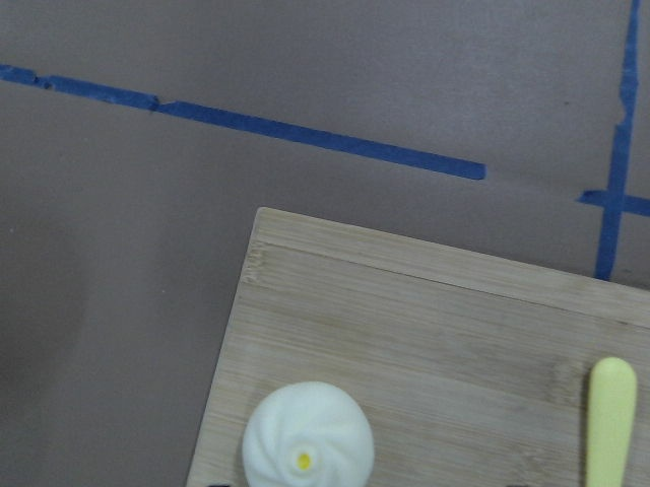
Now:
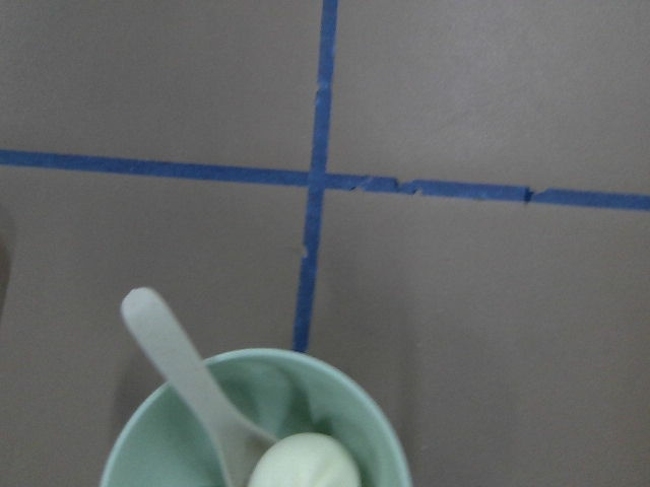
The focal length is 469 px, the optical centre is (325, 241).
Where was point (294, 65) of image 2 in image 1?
out of view
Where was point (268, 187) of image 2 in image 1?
out of view
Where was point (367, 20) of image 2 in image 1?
out of view
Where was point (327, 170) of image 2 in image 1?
out of view
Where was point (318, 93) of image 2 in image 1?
out of view
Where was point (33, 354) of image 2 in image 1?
out of view
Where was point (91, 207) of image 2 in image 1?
out of view
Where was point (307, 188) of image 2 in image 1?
out of view
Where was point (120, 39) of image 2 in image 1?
out of view
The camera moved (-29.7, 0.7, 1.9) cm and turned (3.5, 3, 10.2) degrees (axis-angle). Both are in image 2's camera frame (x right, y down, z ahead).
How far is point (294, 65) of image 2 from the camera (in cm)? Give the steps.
In image 1: out of view, so can't triangulate
Depth ≈ 29.6 cm
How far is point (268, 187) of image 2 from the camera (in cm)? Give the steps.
In image 1: out of view, so can't triangulate
Depth ≈ 28.7 cm
